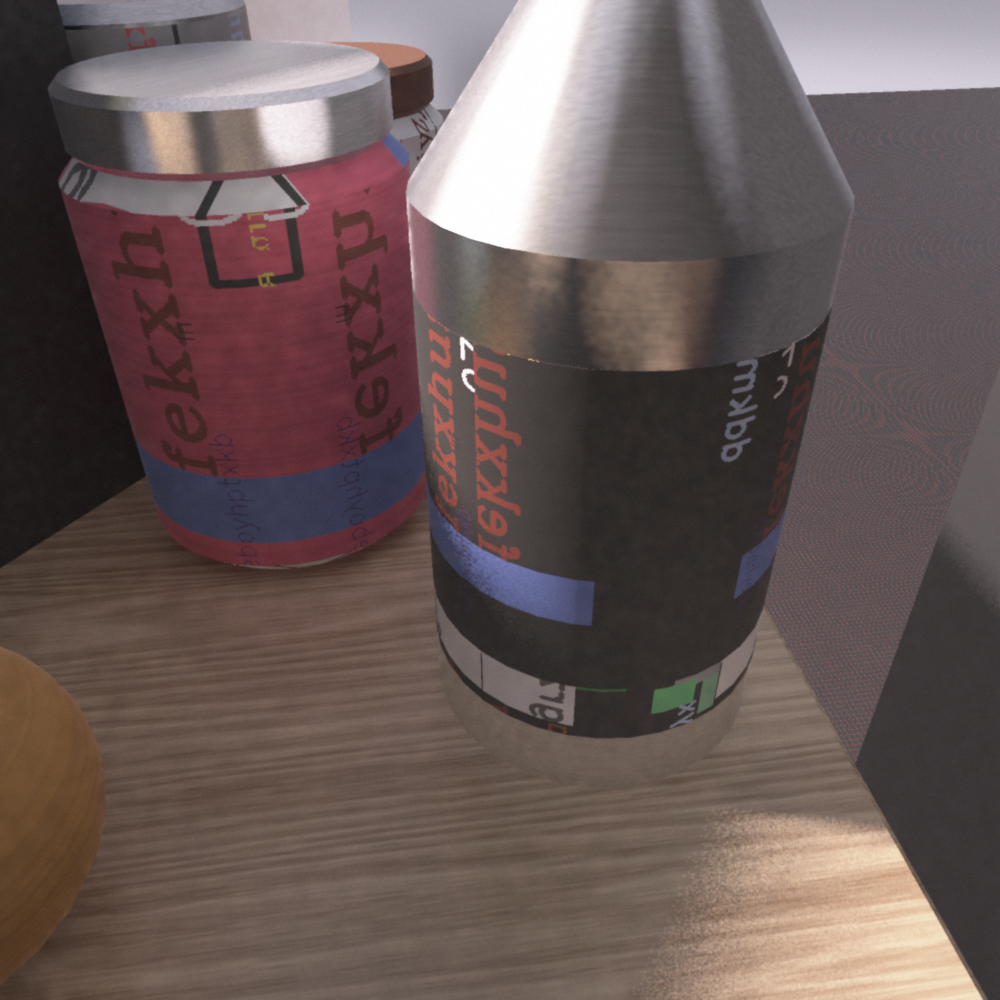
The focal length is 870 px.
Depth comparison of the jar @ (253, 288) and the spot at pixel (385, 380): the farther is the spot at pixel (385, 380).
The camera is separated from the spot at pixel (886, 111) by 422.2 cm.
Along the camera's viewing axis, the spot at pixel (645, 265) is 11.0 cm out.
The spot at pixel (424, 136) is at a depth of 28.3 cm.
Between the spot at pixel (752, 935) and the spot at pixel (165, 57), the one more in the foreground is the spot at pixel (752, 935).
